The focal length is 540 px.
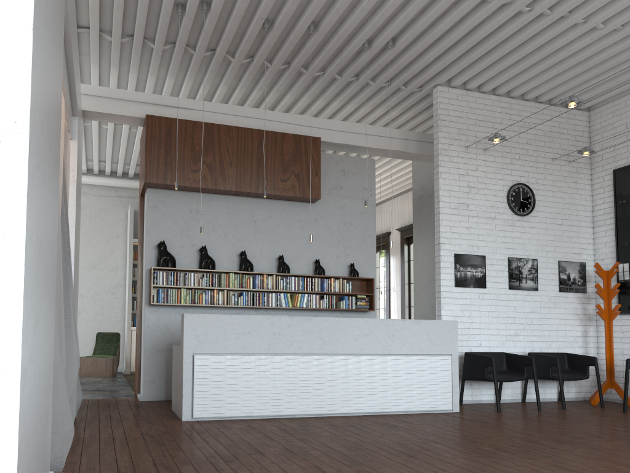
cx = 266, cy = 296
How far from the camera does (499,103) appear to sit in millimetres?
8071

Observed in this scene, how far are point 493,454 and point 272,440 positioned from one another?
183cm

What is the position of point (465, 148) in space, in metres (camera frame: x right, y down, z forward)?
(2.92, -2.14, 7.83)

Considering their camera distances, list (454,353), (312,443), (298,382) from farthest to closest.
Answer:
(454,353), (298,382), (312,443)

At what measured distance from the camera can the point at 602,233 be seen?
8296 millimetres

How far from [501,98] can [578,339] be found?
150 inches

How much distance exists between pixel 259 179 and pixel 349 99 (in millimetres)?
2227

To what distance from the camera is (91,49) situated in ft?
22.8

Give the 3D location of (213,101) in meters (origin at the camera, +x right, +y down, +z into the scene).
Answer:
(-0.80, -3.07, 8.52)

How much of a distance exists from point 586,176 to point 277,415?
21.0 ft

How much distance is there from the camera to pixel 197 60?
23.6 feet

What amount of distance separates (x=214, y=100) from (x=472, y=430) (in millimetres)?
6056

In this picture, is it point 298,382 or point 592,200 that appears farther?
point 592,200

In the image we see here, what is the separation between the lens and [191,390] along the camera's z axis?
18.9ft

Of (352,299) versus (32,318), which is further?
(352,299)

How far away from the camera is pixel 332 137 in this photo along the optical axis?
831 centimetres

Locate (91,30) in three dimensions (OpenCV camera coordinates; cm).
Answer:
(-207, -321, 651)

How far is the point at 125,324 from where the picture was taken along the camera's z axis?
1226cm

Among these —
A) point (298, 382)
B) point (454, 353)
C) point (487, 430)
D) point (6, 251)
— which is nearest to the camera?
point (6, 251)

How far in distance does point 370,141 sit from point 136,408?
211 inches

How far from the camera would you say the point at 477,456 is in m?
4.26

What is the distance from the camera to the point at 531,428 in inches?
221

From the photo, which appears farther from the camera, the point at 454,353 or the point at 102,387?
the point at 102,387
